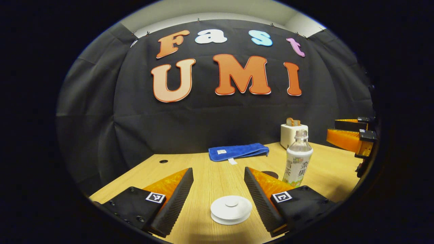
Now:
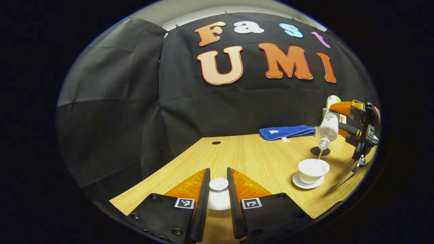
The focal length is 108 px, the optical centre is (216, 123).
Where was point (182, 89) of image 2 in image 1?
[134, 105]
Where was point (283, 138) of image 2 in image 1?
[230, 159]
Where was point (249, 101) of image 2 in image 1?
[195, 120]
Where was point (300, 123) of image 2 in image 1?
[255, 140]
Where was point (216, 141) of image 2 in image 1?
[164, 159]
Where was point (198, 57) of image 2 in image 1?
[152, 71]
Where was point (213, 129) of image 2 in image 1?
[164, 146]
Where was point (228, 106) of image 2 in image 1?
[174, 125]
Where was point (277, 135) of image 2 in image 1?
[224, 156]
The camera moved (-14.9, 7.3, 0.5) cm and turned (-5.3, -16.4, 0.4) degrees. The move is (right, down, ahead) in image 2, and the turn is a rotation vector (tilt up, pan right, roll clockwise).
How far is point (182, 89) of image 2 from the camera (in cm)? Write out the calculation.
In image 1: (134, 105)
Lens distortion: too large to triangulate
Depth ≈ 71.2 cm
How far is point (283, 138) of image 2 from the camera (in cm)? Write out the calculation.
In image 1: (230, 159)
Lens distortion: too large to triangulate
Depth ≈ 54.6 cm
